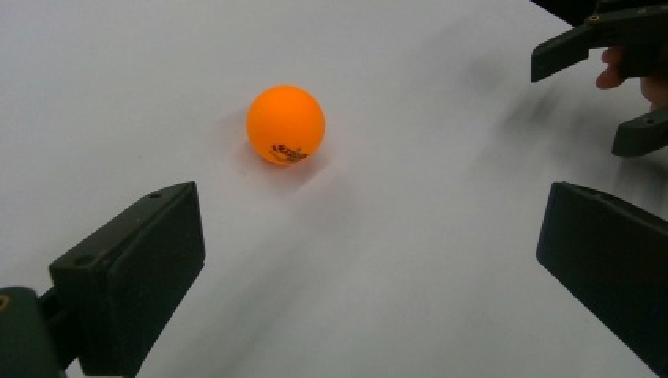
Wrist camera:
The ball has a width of 4 cm.
